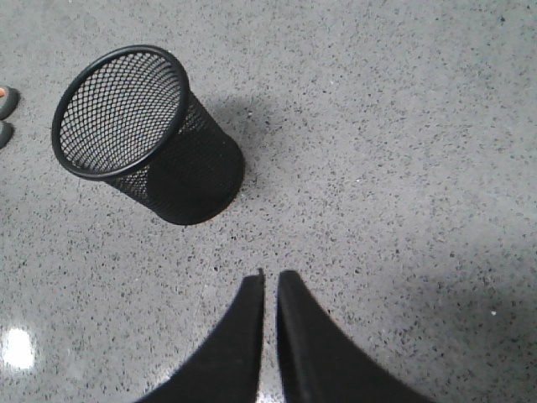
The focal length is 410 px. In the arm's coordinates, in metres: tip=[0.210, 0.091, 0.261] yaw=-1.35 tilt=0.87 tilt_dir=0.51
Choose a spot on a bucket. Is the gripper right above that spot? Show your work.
Bucket: pixel (143, 138)
Where the gripper would land: (356, 350)
Error right in the picture ≈ -0.135 m
Error up in the picture ≈ 0.155 m
Picture right, in the arm's axes = (cos(yaw), sin(yaw)) = (cos(-1.35), sin(-1.35)) = (0.219, -0.976)
Picture up, in the arm's axes = (-sin(yaw), cos(yaw)) = (0.976, 0.219)
Move = error right · picture right + error up · picture up = -0.135 · (0.219, -0.976) + 0.155 · (0.976, 0.219) = (0.122, 0.166) m
Goal = tip + move = (0.210, 0.091) + (0.122, 0.166) = (0.332, 0.257) m
Distance to move = √(0.122² + 0.166²) = 0.206 m
Lined up (within 0.02 m)? 0.206 ≥ 0.02, so no
